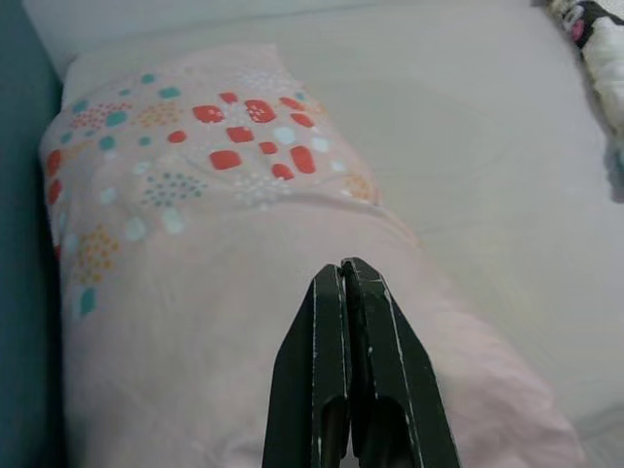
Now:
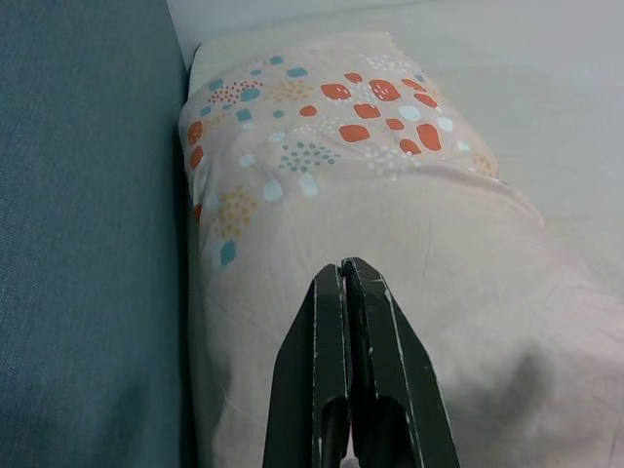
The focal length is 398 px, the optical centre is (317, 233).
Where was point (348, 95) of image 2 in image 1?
[221, 117]
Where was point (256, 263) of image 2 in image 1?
[116, 313]
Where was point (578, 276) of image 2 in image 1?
[442, 294]
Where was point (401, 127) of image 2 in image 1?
[274, 150]
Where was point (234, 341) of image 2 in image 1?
[91, 403]
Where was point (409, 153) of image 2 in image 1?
[281, 179]
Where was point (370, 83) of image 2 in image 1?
[246, 103]
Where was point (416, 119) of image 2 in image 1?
[291, 141]
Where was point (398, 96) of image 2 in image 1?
[274, 116]
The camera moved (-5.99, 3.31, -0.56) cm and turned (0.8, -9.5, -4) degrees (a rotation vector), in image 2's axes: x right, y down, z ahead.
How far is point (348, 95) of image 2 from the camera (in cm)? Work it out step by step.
Match in image 1: (221, 117)
Lens distortion: small
Corrected for the turn = (221, 117) rotated by (-0.8, 9.5, 4) degrees = (297, 122)
Disparity in x = 297 - 348 = -51 px
Pixels from centre = 297 - 317 = -20 px
Depth = (focal length * move right - pixels from centre * move ahead) / disparity = (398 * (-5.99) - (-20) * (-0.56)) / (-51) = (-2384.02 - 11.2) / (-51) = -2395.22 / (-51) = 47.0 cm
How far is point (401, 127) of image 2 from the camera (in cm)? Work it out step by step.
Match in image 1: (274, 150)
Lens distortion: small
Corrected for the turn = (274, 150) rotated by (-0.8, 9.5, 4) degrees = (346, 156)
Disparity in x = 346 - 401 = -55 px
Pixels from centre = 346 - 317 = 29 px
Depth = (focal length * move right - pixels from centre * move ahead) / disparity = (398 * (-5.99) - 29 * (-0.56)) / (-55) = (-2384.02 - (-16.24)) / (-55) = -2367.78 / (-55) = 43.1 cm
